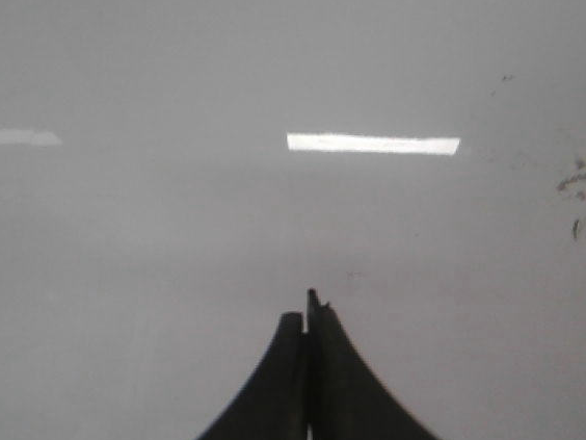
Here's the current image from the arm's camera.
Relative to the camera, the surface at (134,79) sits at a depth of 37.2 cm.
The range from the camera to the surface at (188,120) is 37.4 cm.
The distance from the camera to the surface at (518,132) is 35.7 cm.
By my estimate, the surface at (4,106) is 38.3 cm from the camera.
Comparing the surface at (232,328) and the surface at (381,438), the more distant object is the surface at (232,328).
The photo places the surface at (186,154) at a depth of 37.8 cm.
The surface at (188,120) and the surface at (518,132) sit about 23.5 cm from each other.
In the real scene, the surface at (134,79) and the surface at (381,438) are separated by 35.5 cm, point to point.
